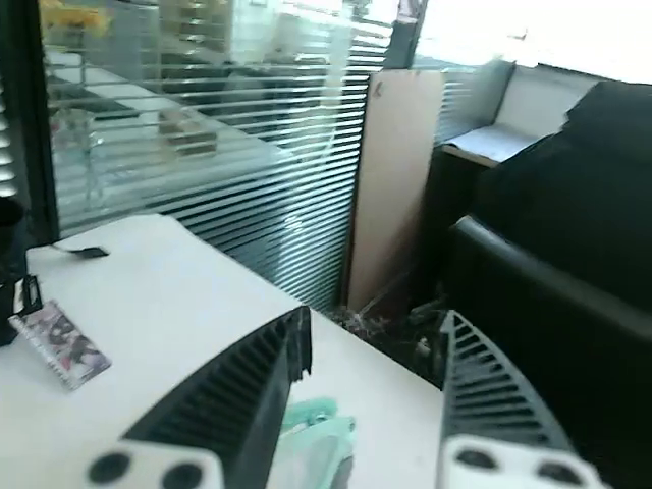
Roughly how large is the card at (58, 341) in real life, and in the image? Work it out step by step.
True size ≈ 9.4 cm
Edge pixels: (32, 312), (91, 378)
Size in pixels = √((91 - 32)² + (378 - 312)²) = 89 px
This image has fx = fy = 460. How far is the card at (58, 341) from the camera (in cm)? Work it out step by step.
Distance from the camera = focal length × true size / size in pixels = 460 × 9.4 / 89 = 48.6 cm
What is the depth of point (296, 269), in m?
1.29
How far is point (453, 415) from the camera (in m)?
0.09
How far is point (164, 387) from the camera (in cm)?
48.9
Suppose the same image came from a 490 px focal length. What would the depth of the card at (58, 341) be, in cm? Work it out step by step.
Distance from the camera = focal length × true size / size in pixels = 490 × 9.4 / 89 = 51.8 cm
